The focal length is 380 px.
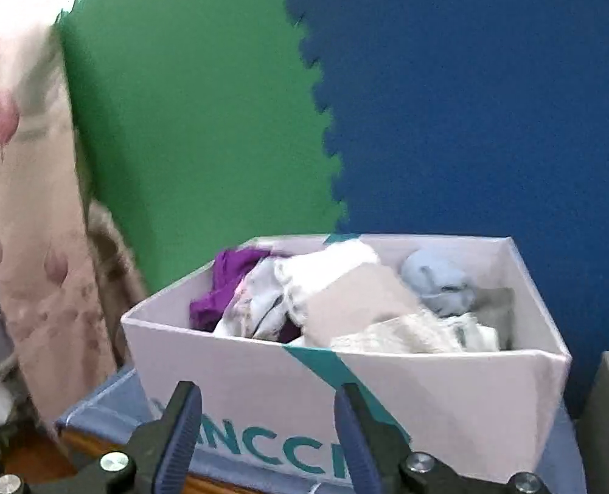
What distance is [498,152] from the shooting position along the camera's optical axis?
463 mm

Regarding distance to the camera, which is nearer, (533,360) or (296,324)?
(533,360)

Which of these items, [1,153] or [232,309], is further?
[1,153]

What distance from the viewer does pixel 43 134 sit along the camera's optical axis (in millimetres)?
643

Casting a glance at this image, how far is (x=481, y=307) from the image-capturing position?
321 mm

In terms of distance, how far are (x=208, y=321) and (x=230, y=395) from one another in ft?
0.34

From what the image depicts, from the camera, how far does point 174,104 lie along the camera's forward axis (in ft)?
2.18

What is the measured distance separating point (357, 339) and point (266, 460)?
4.54 inches

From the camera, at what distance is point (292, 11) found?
1.645ft

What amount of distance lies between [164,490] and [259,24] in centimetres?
62.9

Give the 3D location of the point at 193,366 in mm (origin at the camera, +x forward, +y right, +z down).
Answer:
(228, -73, 78)

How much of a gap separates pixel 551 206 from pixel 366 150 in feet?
0.95

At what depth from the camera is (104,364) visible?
2.229 feet

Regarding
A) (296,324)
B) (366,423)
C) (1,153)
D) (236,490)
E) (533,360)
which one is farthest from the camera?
(1,153)

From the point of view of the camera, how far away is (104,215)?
2.732 ft

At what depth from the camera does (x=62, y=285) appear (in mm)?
683

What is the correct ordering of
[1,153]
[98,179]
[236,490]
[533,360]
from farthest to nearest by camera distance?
[98,179] → [1,153] → [236,490] → [533,360]

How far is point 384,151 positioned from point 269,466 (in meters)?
0.45

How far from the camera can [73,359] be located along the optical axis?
666mm

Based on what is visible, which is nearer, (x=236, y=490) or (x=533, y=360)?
(x=533, y=360)

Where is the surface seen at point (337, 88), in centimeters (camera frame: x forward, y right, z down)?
(53.2, 5.4, -24.2)

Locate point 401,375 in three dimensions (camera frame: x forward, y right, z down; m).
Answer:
(0.172, 0.049, 0.062)

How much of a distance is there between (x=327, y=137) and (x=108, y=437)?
1.651 feet
